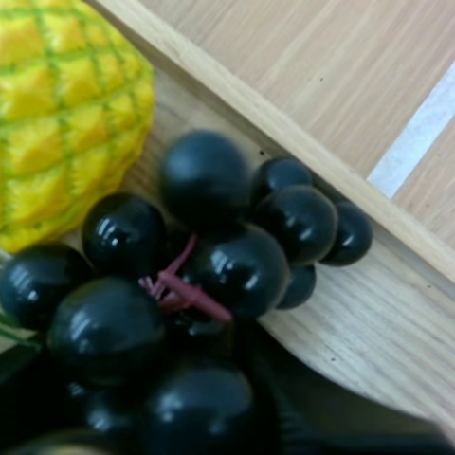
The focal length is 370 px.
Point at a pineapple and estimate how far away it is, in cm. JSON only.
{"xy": [19, 114], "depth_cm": 7.7}
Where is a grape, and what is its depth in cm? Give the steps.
Pixel: (237, 266)
Edges: (200, 238), (281, 295)
Apparent span = sqrt((281 - 200)^2 + (295 - 238)^2) = 99 px
Real span: about 2.3 cm
Distance = focal length * real span / apparent span = 370 * 2.3 / 99 = 8.6 cm
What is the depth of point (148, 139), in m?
0.128
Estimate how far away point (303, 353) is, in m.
0.125
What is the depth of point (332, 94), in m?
0.136
